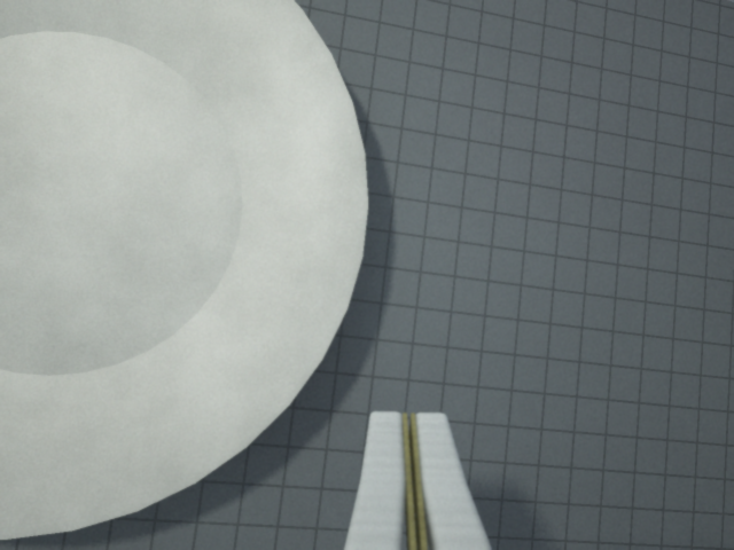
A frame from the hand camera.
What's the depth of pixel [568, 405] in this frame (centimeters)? 18.9 cm
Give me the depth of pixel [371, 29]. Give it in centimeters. 18.8 cm
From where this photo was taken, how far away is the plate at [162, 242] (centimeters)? 16.6 cm
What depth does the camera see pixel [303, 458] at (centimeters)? 17.2 cm
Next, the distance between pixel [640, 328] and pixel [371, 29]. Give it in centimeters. 19.7 cm
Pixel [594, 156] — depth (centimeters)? 19.9 cm
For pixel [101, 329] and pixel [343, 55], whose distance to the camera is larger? pixel [343, 55]
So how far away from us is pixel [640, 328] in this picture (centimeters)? 19.7 cm
